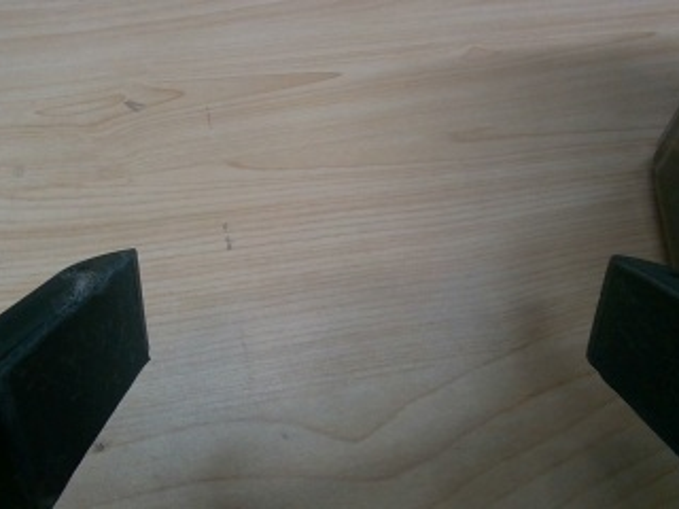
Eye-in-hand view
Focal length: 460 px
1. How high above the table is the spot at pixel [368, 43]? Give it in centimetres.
0.0
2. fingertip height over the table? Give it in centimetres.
3.0
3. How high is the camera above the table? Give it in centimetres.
12.6
